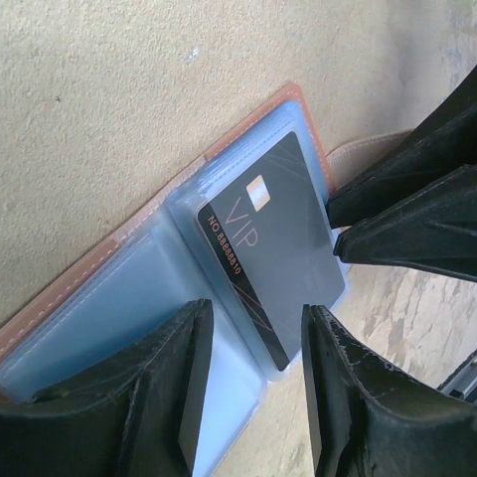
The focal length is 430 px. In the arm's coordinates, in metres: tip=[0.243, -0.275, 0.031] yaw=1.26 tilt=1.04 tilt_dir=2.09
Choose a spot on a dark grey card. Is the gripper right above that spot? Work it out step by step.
Dark grey card: at (261, 219)
Going straight down, the gripper lands at: (232, 304)
Offset right in the picture ≈ 0.011 m
Offset up in the picture ≈ 0.030 m
Picture right, in the arm's axes = (cos(yaw), sin(yaw)) = (cos(1.26), sin(1.26)) = (0.306, 0.952)
Picture up, in the arm's axes = (-sin(yaw), cos(yaw)) = (-0.952, 0.306)
Move = offset right × picture right + offset up × picture up = 0.011 × (0.306, 0.952) + 0.030 × (-0.952, 0.306) = (-0.025, 0.020) m
Goal = tip + move = (0.243, -0.275) + (-0.025, 0.020) = (0.218, -0.255) m
Length of the move = √((-0.025)² + 0.020²) = 0.032 m
Lined up (within 0.02 m)? 0.032 ≥ 0.02, so no
